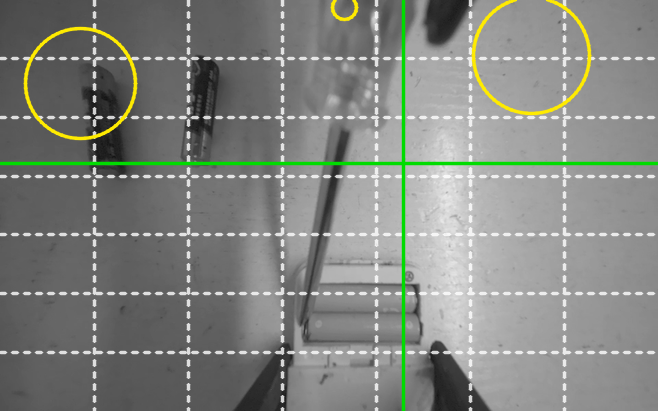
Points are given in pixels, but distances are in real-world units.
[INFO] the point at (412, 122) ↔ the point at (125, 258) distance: 0.138 m
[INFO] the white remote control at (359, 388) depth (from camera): 0.080 m
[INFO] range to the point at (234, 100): 0.106 m
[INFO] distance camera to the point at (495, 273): 0.105 m
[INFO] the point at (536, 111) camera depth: 0.114 m
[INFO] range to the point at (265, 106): 0.107 m
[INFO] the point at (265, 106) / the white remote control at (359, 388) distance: 0.116 m
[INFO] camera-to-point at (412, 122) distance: 0.110 m
